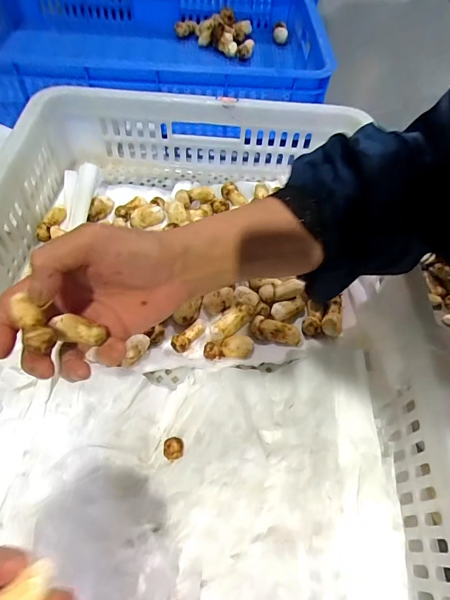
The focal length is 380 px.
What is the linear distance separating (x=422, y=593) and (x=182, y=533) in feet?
0.59

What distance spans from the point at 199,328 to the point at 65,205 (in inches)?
9.15

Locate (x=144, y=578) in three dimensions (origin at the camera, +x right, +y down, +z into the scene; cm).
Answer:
(-5.5, 19.0, 25.7)

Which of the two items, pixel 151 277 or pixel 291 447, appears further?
pixel 291 447

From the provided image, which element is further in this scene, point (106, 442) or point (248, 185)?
point (248, 185)

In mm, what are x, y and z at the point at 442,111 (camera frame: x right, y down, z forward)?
(150, -129, 259)

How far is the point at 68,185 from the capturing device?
18.30 inches

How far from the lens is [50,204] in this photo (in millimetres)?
471

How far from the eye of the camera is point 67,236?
22.2cm

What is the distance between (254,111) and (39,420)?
0.41 meters

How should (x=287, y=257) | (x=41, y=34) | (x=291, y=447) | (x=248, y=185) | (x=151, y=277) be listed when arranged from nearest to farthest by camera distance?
(x=151, y=277) → (x=287, y=257) → (x=291, y=447) → (x=248, y=185) → (x=41, y=34)

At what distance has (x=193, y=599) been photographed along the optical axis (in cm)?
26.5

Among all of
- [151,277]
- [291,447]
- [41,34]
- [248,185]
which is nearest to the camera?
[151,277]

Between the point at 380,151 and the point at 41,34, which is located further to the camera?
the point at 41,34

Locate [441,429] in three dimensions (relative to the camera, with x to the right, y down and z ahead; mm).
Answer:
(155, 93, 269)

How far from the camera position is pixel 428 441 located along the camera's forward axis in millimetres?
279

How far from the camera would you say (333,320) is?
38.4 centimetres

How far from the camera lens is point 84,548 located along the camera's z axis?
272 millimetres

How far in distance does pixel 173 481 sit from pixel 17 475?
0.13 m

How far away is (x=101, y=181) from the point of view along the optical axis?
0.48m

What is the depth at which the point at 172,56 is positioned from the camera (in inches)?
28.73

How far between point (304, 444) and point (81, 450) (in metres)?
0.19

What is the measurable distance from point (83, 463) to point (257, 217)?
0.24 meters
